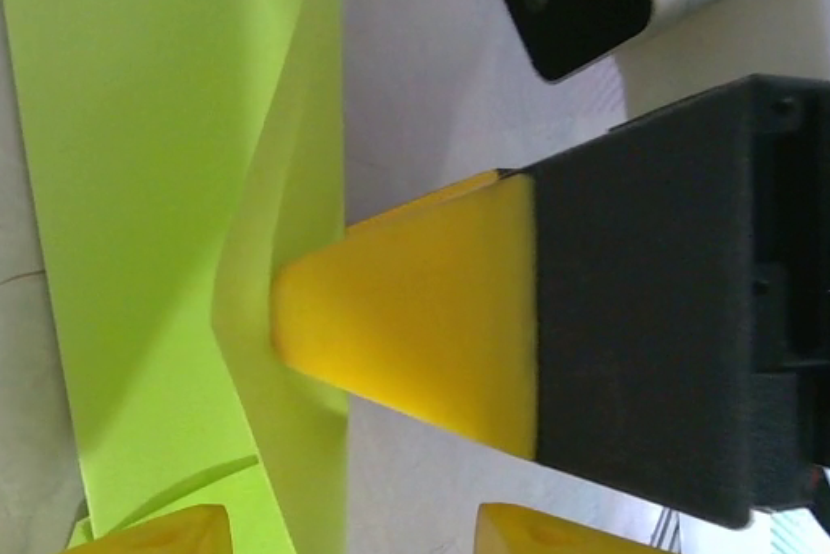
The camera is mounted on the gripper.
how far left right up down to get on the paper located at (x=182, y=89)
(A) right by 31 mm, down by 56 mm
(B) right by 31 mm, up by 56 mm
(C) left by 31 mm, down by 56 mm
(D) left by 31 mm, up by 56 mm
(D) left by 31 mm, up by 56 mm
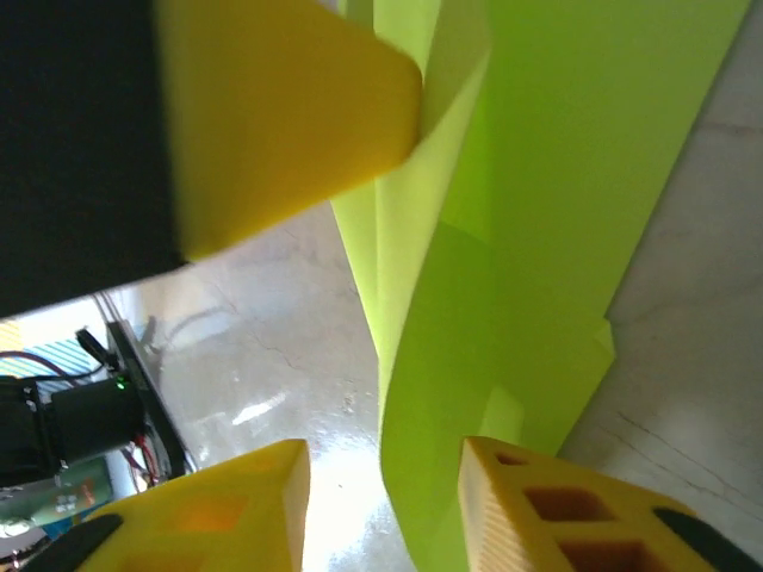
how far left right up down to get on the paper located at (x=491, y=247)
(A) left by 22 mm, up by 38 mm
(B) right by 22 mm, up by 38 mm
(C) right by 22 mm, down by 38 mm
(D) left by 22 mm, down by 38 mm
(B) right by 22 mm, up by 38 mm
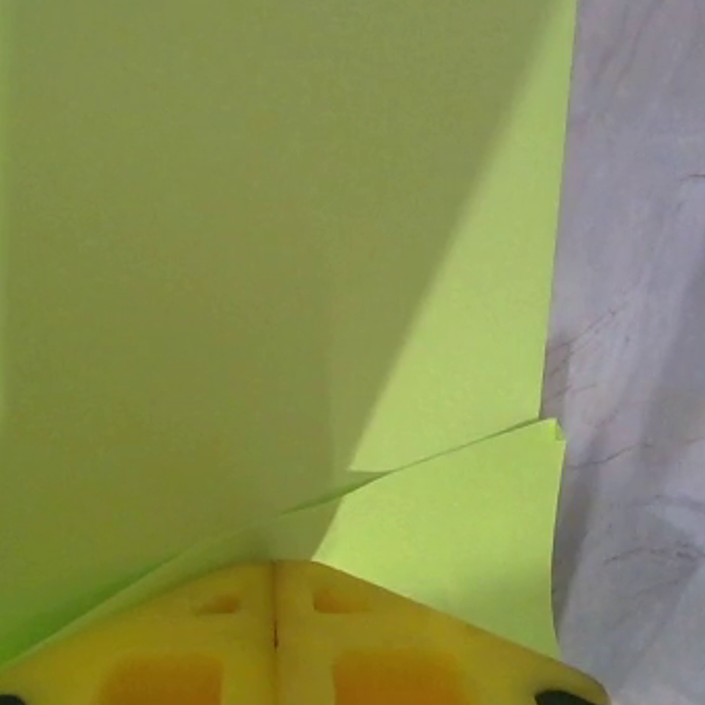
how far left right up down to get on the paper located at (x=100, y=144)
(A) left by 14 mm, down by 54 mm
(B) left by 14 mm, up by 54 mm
(B) left by 14 mm, up by 54 mm
